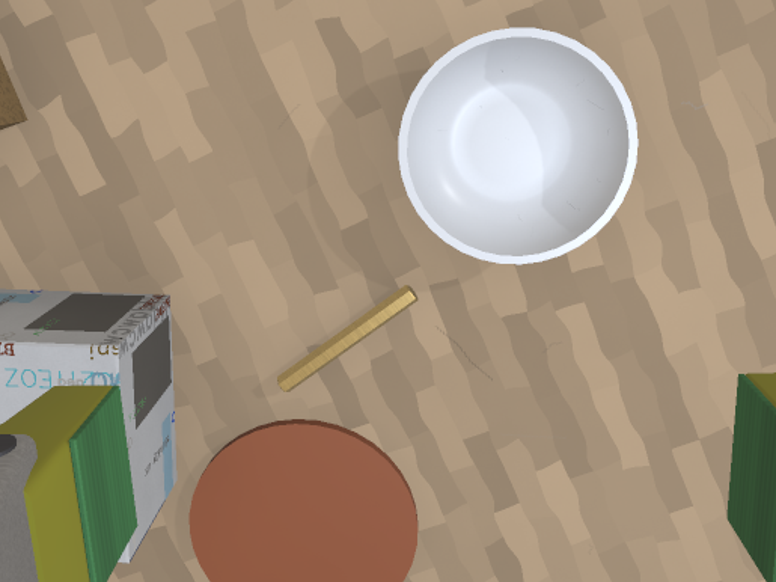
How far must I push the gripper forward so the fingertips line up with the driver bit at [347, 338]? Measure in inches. 6.8 inches
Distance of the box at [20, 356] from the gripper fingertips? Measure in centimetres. 18.8 centimetres
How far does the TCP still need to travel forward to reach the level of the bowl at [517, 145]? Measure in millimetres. 176 millimetres
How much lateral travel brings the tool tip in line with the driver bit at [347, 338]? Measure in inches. left by 1.1 inches
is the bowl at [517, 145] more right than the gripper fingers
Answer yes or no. yes
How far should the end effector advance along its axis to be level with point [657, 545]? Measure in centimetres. 17.4 centimetres
